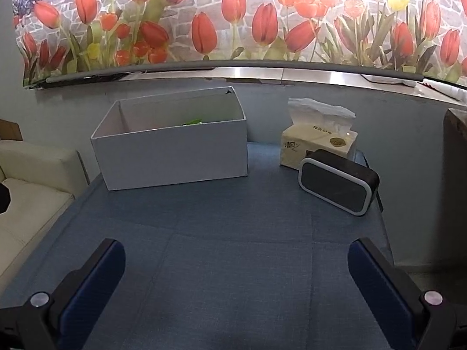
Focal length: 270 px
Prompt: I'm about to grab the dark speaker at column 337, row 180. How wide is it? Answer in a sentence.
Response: To grasp the dark speaker at column 337, row 180, the gripper must open about 8.0 cm.

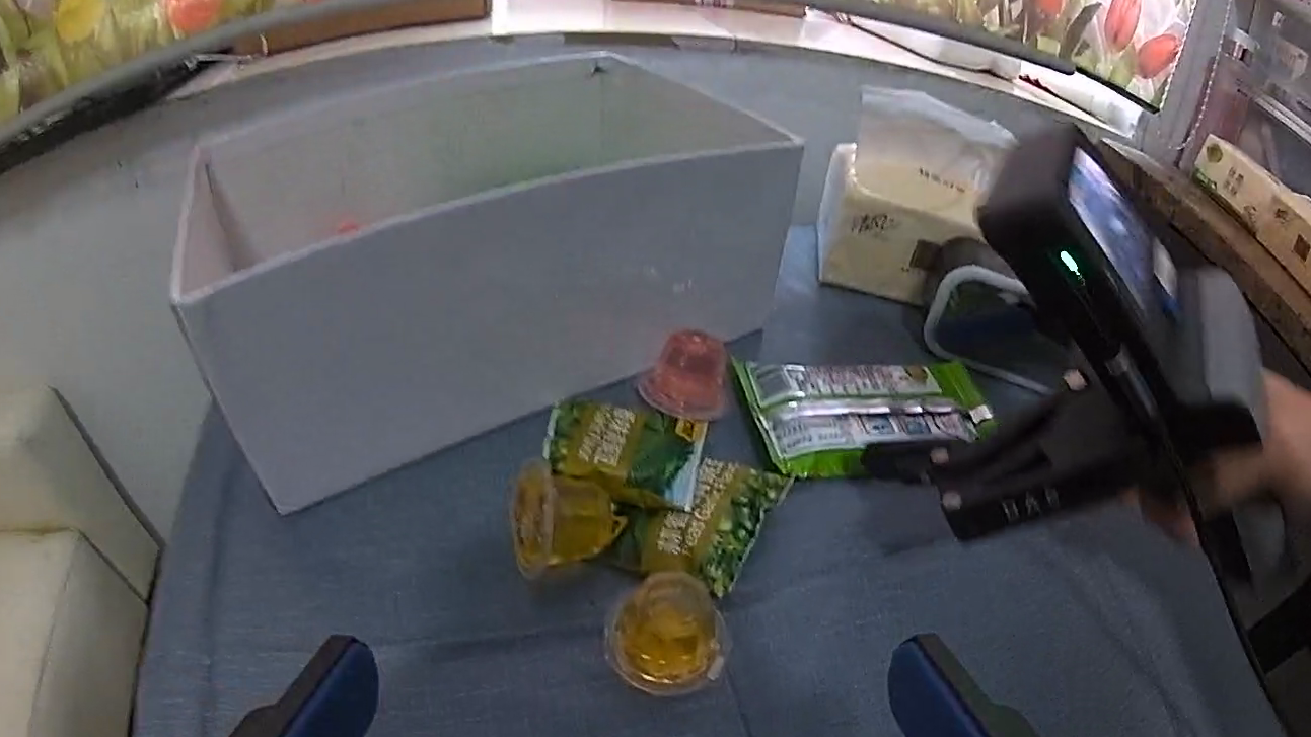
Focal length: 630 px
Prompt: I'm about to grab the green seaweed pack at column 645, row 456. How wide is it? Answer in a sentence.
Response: To grasp the green seaweed pack at column 645, row 456, the gripper must open about 6.6 cm.

